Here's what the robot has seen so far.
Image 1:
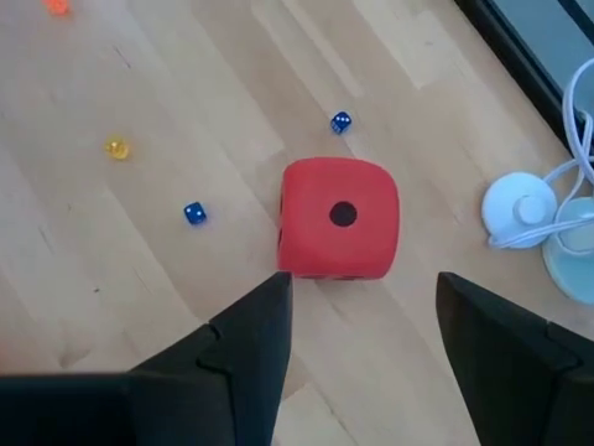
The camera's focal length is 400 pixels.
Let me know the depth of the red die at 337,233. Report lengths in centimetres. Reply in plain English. 26.2 centimetres.
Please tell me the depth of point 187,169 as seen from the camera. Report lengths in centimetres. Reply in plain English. It's 34.4 centimetres away.
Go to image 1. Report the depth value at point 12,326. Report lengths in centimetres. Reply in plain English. About 30.9 centimetres.
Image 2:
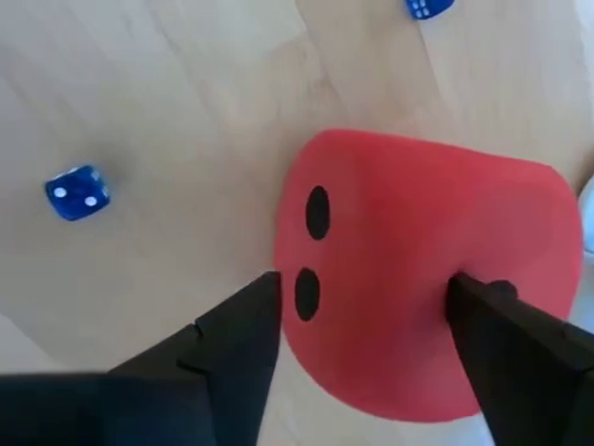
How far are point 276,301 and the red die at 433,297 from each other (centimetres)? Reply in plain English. About 3.9 centimetres apart.
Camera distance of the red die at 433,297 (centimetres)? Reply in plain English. That's 9.8 centimetres.
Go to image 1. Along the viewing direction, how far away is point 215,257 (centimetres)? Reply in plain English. I'd say 33.2 centimetres.
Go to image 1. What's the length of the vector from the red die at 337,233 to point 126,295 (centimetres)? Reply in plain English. It comes to 17.4 centimetres.
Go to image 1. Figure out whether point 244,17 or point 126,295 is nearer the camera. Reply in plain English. Looks like point 126,295.
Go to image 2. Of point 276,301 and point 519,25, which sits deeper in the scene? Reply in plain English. Point 519,25 lies farther out.
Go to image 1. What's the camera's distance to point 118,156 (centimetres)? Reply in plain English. About 33.8 centimetres.
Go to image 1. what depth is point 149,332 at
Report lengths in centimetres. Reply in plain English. I'd say 31.7 centimetres.
